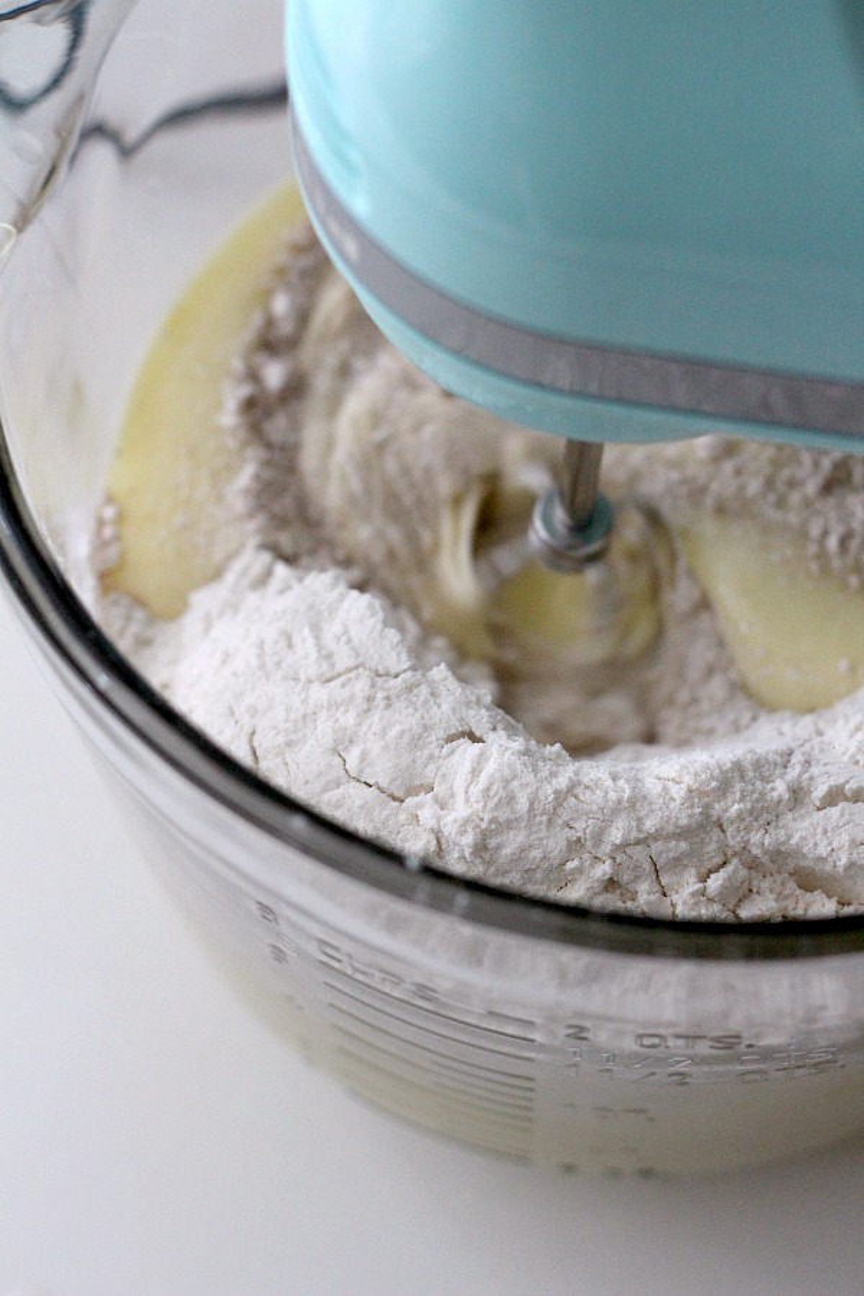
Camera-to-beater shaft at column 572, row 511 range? 20.3 inches
